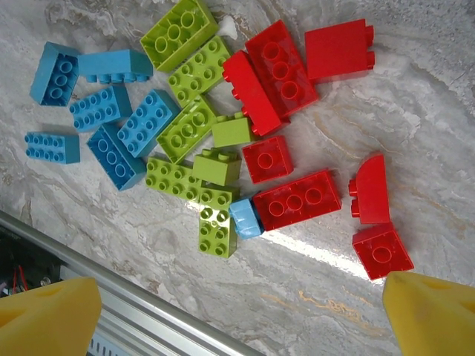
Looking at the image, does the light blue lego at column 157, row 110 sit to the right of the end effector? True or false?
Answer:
False
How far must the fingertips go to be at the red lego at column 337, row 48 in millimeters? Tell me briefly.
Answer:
That's about 168 mm.
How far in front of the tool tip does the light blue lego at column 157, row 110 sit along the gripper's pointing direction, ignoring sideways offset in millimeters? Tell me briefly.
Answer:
Approximately 194 mm.
